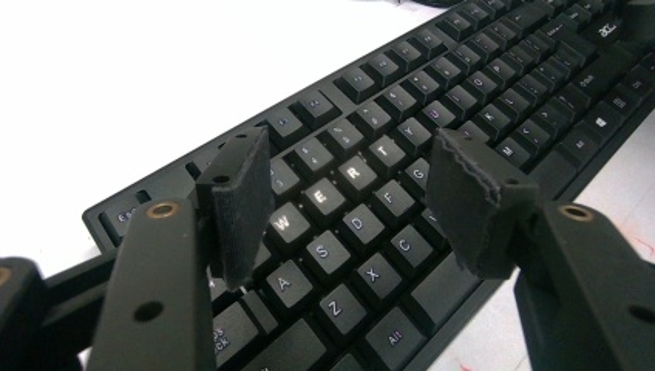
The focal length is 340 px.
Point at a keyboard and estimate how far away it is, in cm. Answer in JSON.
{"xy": [515, 73], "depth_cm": 19.0}
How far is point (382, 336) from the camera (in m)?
0.119
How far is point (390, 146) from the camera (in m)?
0.156
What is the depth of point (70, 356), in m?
0.064
